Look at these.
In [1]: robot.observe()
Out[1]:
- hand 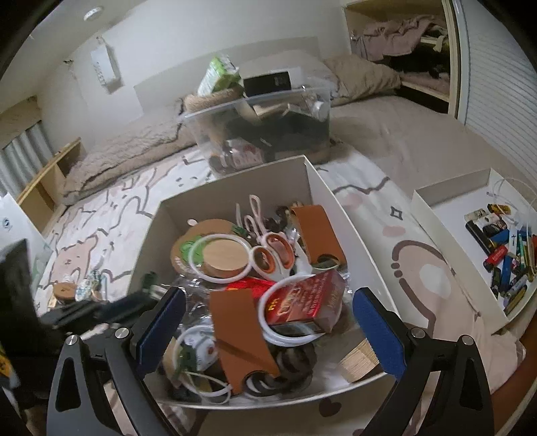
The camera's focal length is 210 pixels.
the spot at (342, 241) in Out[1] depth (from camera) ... 24.0 cm
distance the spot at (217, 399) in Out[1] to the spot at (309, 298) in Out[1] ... 16.9 cm
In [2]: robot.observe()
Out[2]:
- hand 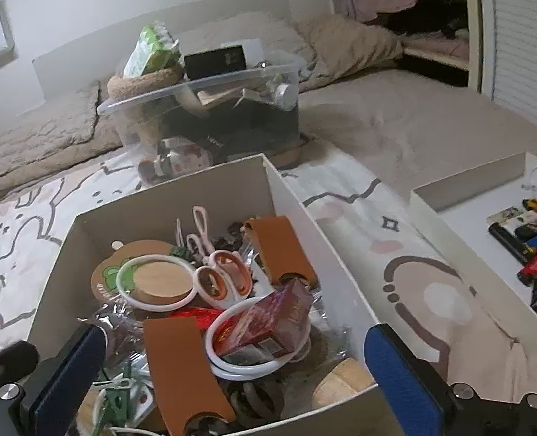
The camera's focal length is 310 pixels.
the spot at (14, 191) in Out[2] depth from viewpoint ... 74.5 cm
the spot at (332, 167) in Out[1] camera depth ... 46.8 cm
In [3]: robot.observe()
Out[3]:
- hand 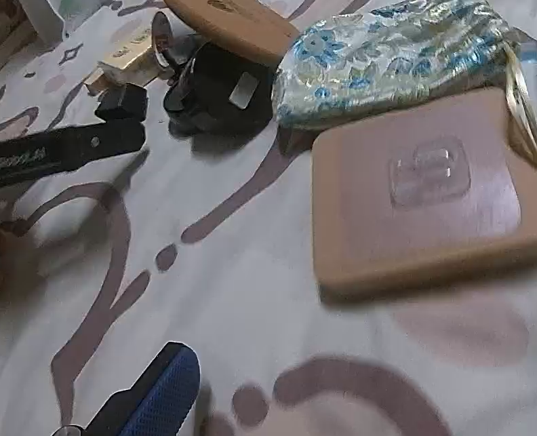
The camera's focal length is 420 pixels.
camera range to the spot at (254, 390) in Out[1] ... 15.5 cm
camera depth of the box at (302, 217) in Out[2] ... 28.5 cm
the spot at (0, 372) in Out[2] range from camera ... 8.7 cm
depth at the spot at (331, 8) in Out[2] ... 122.1 cm
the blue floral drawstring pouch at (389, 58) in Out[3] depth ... 16.7 cm
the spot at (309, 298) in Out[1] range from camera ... 16.7 cm
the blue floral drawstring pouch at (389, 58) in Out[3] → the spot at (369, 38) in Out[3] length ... 2.8 cm
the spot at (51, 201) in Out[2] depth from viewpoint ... 63.5 cm
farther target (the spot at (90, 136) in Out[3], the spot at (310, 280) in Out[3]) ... the spot at (90, 136) in Out[3]
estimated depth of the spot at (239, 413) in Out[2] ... 17.3 cm
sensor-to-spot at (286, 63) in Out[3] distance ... 18.6 cm
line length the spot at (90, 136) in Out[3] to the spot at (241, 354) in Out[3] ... 13.0 cm
